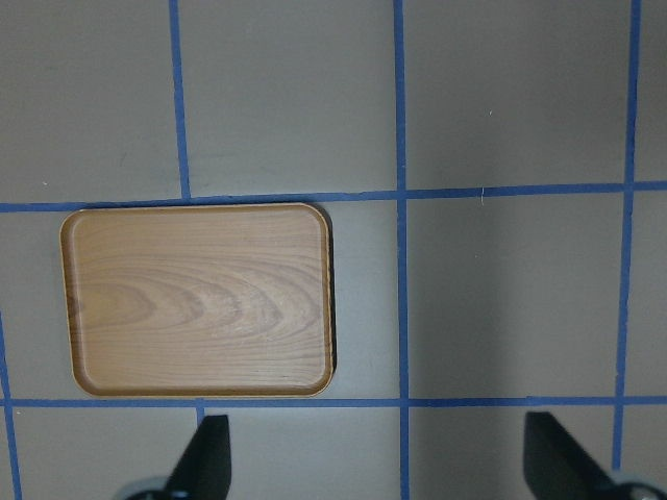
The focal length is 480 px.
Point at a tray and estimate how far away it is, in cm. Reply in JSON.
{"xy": [195, 301], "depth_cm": 55.6}
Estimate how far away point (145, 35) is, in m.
0.526
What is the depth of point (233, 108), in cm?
53.0
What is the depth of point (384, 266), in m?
0.540
